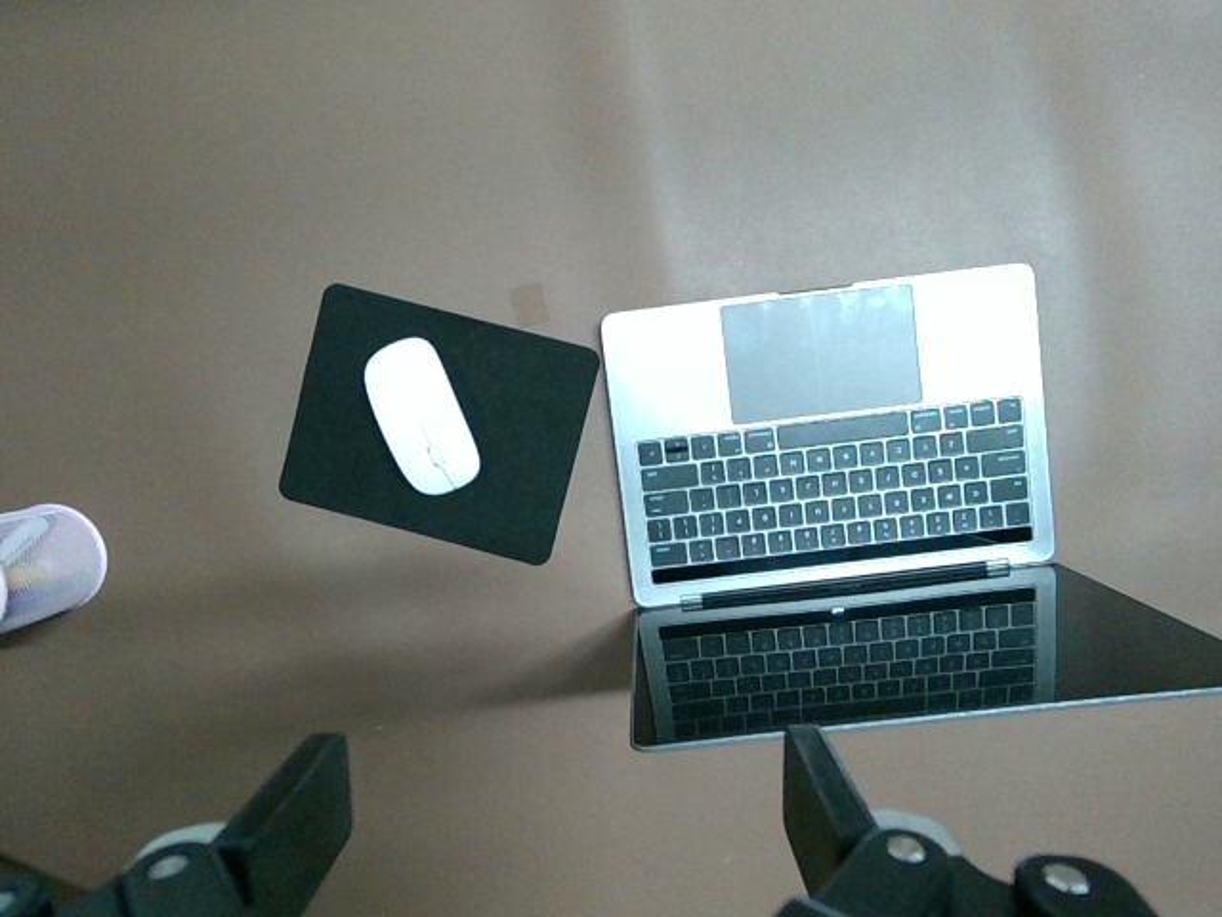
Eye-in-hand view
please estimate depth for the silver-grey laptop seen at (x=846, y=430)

20.6 in

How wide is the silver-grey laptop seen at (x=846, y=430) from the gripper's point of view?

8.1 in

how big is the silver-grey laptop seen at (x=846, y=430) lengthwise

11.9 in

